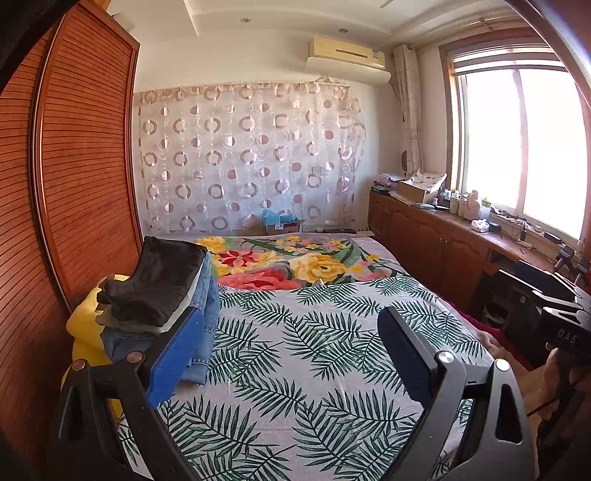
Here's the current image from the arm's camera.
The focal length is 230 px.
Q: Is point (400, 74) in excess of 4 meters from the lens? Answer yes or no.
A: No
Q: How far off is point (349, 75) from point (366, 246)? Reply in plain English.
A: A straight line from point (366, 246) to point (349, 75) would be 1.63 meters long.
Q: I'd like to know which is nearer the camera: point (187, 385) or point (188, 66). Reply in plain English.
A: Looking at point (187, 385) and point (188, 66), what sits nearer the lens is point (187, 385).
